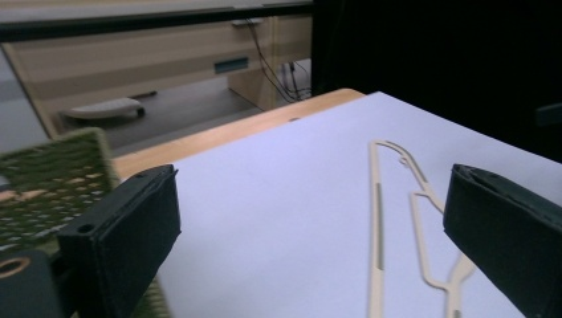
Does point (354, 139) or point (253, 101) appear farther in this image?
point (253, 101)

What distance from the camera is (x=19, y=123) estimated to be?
3.686 feet

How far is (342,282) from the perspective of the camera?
11.82 inches

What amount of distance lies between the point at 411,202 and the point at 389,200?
31 mm

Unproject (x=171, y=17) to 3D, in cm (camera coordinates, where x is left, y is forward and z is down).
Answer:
(38.3, 99.6, -49.3)

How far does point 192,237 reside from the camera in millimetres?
343

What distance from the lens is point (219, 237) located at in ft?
1.128

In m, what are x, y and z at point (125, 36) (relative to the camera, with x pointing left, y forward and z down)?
(0.669, 1.222, -0.526)

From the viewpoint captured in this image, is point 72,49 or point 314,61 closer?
point 72,49

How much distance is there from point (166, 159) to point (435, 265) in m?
0.428

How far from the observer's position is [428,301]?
286mm

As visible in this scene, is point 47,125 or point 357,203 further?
point 47,125

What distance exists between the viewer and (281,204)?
0.392 meters

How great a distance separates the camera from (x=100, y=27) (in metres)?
0.885

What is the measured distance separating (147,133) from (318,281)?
161.6 centimetres

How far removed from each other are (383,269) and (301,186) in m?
0.161

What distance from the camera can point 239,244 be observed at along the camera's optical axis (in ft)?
1.106
